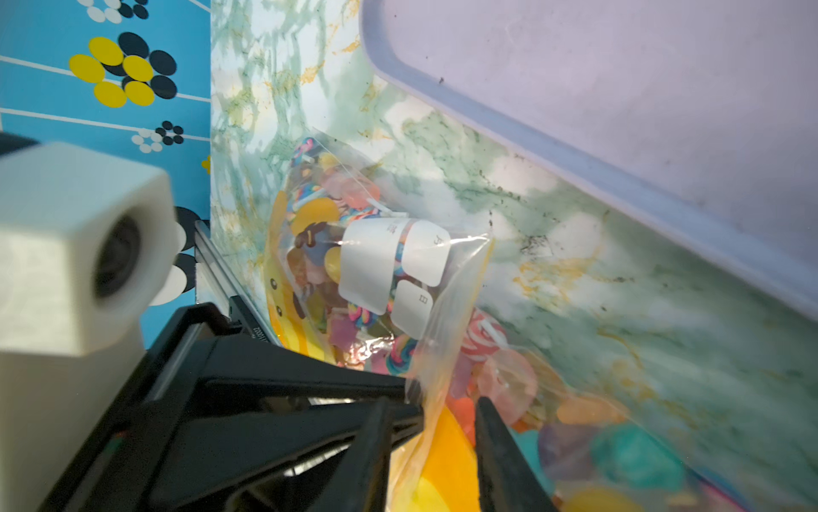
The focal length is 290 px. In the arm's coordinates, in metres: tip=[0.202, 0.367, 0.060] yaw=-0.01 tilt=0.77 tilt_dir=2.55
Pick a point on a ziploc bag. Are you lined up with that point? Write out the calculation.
Ziploc bag: pixel (373, 278)
Going straight down, the gripper lands at: (468, 380)
Error right in the image ~ -0.054 m
Error up in the image ~ 0.034 m
Image right, in the arm's axes = (cos(yaw), sin(yaw)) = (cos(-0.01), sin(-0.01)) = (1.000, -0.010)
Image up, in the arm's axes = (-sin(yaw), cos(yaw)) = (0.010, 1.000)
Move = error right * image right + error up * image up = -0.054 * (1.000, -0.010) + 0.034 * (0.010, 1.000) = (-0.054, 0.035) m
Goal = tip + move = (0.202, 0.367) + (-0.054, 0.035) = (0.148, 0.402) m
Length of the move = sqrt((-0.054)**2 + 0.035**2) = 0.064 m
Lined up (within 0.02 m)? 0.064 >= 0.02, so no
